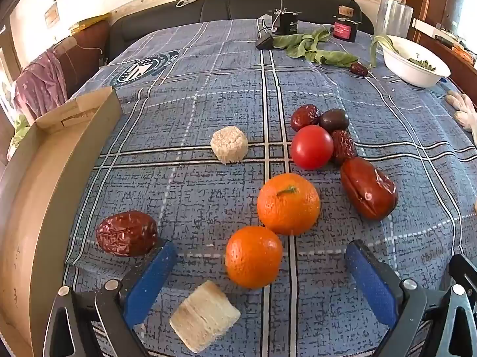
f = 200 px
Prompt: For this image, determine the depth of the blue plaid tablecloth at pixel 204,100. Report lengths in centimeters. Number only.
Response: 19.6

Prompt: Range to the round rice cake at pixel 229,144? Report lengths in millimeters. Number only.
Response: 139

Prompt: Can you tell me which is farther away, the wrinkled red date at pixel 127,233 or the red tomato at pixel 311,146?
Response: red tomato

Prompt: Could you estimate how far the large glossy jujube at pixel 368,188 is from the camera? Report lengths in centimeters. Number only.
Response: 11.0

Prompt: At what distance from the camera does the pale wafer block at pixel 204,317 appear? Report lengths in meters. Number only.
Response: 0.068

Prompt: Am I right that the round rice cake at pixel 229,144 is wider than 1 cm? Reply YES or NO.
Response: YES

